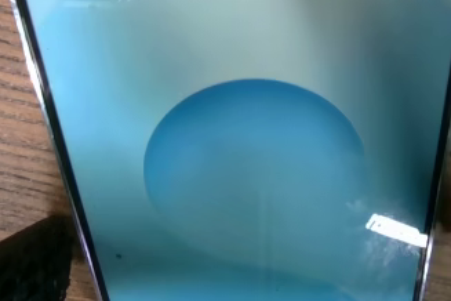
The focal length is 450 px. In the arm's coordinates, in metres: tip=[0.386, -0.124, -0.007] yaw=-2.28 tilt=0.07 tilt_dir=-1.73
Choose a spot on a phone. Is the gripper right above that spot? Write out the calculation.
Phone: pixel (247, 155)
Spot straight below the gripper: (272, 245)
Error right in the picture ≈ -0.005 m
Error up in the picture ≈ 0.024 m
Picture right, in the arm's axes = (cos(yaw), sin(yaw)) = (cos(-2.28), sin(-2.28)) = (-0.651, -0.759)
Picture up, in the arm's axes = (-sin(yaw), cos(yaw)) = (0.759, -0.651)
Move = error right × picture right + error up × picture up = -0.005 × (-0.651, -0.759) + 0.024 × (0.759, -0.651) = (0.021, -0.012) m
Target = tip + move = (0.386, -0.124) + (0.021, -0.012) = (0.407, -0.136) m
Distance to move = √(0.021² + (-0.012)²) = 0.024 m
Lined up (within 0.02 m)? 0.024 ≥ 0.02, so no
